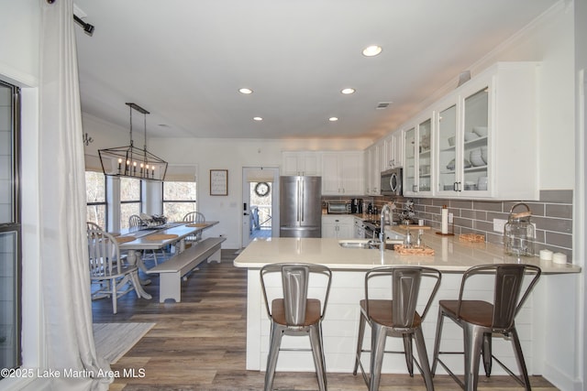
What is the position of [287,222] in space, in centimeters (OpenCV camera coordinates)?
(-13, 58, 540)

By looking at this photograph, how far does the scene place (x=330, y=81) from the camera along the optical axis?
2.87m

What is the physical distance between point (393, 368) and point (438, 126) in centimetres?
225

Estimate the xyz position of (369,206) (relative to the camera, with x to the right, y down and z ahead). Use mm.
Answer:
(1701, 247, 5781)

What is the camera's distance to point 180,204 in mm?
6250

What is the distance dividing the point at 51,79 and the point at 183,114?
8.76 ft

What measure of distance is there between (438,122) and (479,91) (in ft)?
1.89

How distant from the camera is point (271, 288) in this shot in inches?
78.4

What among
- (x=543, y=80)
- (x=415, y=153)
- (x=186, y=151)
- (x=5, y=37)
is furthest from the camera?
(x=186, y=151)

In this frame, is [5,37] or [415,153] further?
[415,153]

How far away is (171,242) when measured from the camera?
10.7ft

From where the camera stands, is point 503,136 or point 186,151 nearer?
point 503,136

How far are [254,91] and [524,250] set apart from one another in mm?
3028

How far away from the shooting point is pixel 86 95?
339 centimetres

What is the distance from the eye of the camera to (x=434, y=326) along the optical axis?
1.96 m

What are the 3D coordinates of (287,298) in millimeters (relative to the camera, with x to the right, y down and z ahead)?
(-35, 605, 1500)

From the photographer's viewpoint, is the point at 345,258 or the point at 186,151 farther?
the point at 186,151

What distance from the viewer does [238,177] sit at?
609cm

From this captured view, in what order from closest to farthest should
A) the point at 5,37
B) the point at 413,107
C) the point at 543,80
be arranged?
the point at 5,37
the point at 543,80
the point at 413,107

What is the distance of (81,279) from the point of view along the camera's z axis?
1678mm

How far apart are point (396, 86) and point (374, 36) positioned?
3.74 feet

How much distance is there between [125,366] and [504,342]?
2.94 m

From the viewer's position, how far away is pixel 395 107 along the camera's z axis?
378cm
